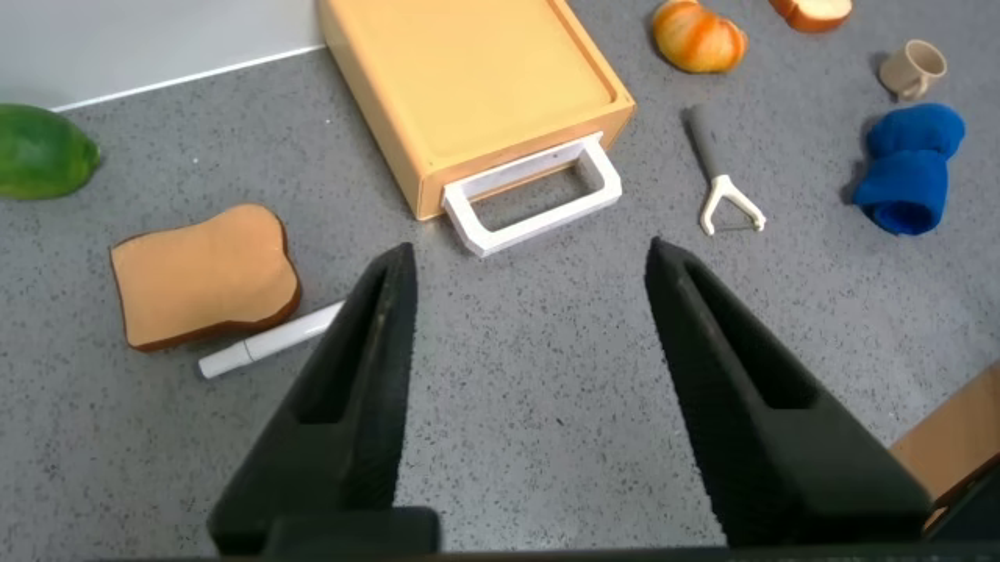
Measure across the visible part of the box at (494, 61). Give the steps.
Actual span ≈ 20.0 cm
Opposite edges: (362, 114), (583, 26)
Span in the image = √((583 − 362)² + (114 − 26)²) = 238 px
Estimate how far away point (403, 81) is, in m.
0.376
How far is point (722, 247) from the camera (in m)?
0.472
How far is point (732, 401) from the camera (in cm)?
8.5
